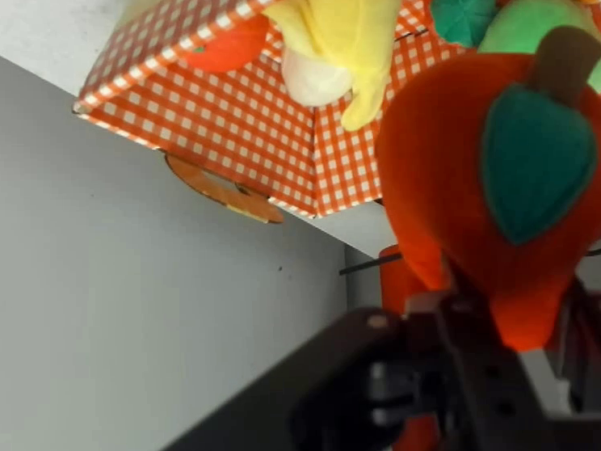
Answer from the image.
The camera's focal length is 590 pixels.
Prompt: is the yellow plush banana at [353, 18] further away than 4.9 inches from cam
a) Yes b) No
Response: a

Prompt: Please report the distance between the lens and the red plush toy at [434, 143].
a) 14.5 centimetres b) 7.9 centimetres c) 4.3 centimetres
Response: a

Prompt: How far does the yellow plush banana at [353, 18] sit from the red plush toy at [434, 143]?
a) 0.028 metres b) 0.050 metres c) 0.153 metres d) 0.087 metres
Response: c

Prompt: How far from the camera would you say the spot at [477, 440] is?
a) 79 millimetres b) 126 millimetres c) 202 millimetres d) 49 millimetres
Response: a

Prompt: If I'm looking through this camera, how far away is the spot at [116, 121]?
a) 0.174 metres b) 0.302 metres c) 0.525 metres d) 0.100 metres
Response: b

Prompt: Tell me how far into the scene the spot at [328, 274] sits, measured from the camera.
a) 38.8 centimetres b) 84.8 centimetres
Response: b

